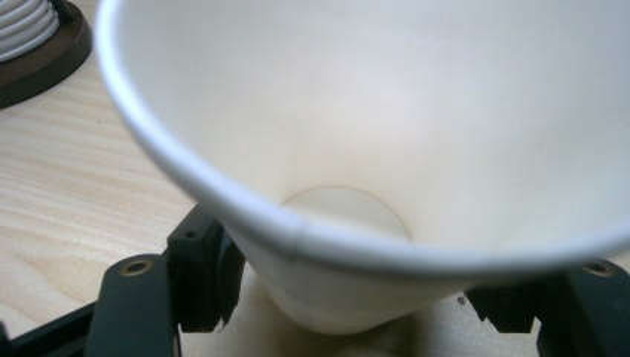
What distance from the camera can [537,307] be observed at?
0.064m

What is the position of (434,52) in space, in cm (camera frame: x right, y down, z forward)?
(2.8, -2.9, 7.5)

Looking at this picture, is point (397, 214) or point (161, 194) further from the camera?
point (161, 194)

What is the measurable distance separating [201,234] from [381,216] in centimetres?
5.6

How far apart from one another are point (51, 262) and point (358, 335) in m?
0.106

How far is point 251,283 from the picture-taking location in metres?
0.105

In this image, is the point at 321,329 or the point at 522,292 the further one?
the point at 321,329

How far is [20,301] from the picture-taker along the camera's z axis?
0.103 m

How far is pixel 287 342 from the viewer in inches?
3.75

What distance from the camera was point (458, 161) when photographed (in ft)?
0.253

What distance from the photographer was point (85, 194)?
12.5 cm

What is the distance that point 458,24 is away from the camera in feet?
0.233

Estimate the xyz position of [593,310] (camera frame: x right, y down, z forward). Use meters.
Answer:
(0.044, 0.021, 0.051)

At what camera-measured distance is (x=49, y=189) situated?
127mm

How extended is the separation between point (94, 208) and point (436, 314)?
4.97 inches

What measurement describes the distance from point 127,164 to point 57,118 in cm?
5.1

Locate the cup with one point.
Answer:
(387,134)
